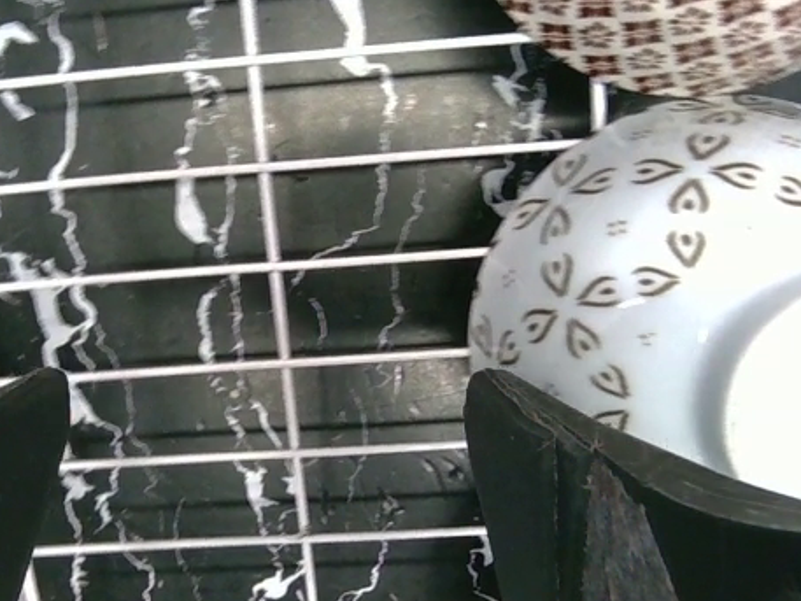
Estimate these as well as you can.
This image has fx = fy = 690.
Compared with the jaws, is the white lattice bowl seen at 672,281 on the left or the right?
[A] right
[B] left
A
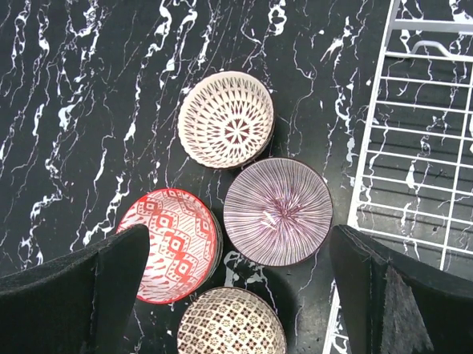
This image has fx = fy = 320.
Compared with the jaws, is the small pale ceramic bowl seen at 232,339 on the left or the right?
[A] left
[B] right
A
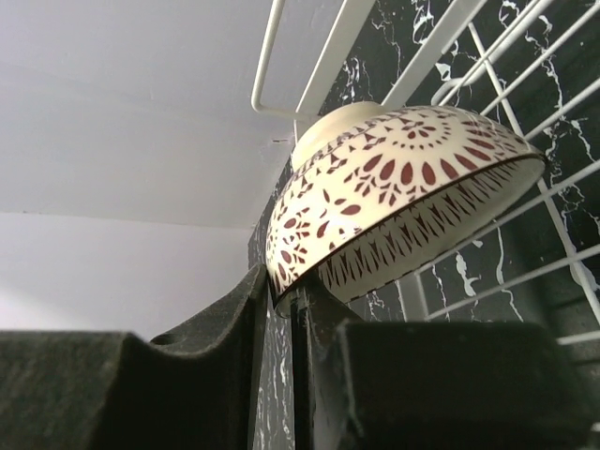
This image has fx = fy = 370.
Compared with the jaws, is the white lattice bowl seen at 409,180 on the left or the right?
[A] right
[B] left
A
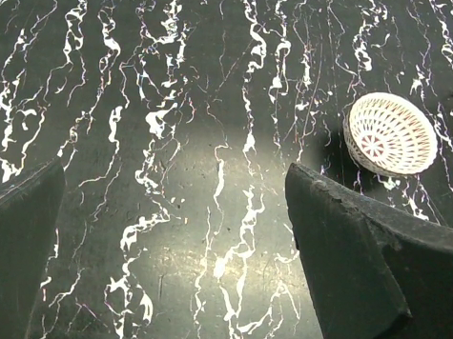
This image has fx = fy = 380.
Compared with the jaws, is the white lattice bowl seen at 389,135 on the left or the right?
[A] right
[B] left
A
